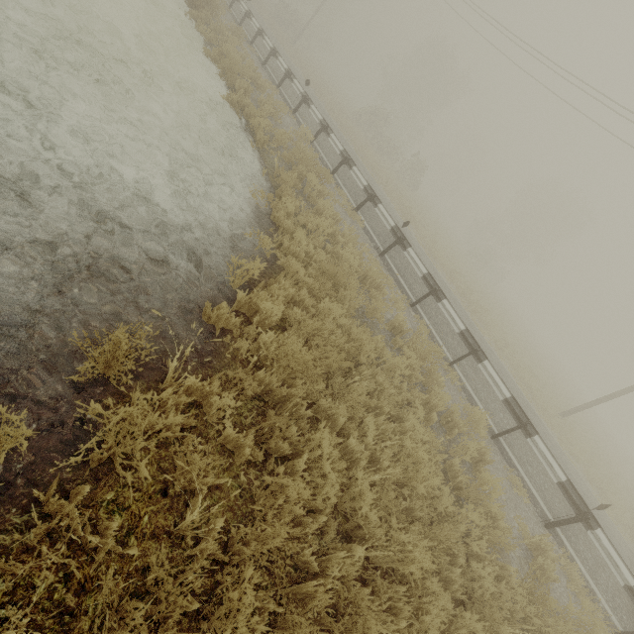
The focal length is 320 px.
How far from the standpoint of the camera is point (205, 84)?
9.30 metres

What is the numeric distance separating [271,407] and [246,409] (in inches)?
14.6

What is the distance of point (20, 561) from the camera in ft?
5.88

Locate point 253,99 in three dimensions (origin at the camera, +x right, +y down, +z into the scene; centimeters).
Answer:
(-212, -722, 1052)

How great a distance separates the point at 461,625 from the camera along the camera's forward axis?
3428 mm

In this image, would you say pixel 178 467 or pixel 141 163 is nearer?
pixel 178 467

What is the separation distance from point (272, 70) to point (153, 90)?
11.4 m

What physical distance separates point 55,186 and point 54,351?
2143 millimetres

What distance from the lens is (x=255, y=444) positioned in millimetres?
3299

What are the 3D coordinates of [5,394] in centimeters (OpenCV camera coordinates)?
(-214, 53, 218)

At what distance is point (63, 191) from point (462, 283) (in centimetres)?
2077

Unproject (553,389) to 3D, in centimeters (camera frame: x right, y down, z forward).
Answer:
(1569, 483, 2105)

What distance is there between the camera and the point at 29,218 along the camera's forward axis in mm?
3096

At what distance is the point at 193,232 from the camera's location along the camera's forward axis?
4.74 m

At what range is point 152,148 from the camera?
537 cm

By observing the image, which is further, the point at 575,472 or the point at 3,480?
the point at 575,472

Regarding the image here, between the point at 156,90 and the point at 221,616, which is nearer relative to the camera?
the point at 221,616

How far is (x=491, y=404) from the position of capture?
29.6ft

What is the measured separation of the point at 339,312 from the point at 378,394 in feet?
5.04

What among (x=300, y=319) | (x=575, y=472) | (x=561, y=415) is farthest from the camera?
(x=561, y=415)

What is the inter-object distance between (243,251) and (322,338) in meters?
2.00

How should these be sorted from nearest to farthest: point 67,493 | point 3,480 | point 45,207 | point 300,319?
point 3,480, point 67,493, point 45,207, point 300,319
